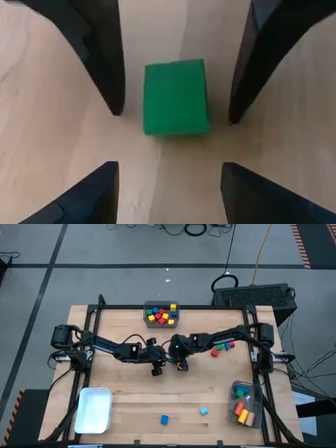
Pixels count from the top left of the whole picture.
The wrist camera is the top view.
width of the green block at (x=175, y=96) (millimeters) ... 29
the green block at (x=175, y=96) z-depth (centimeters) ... 14.3
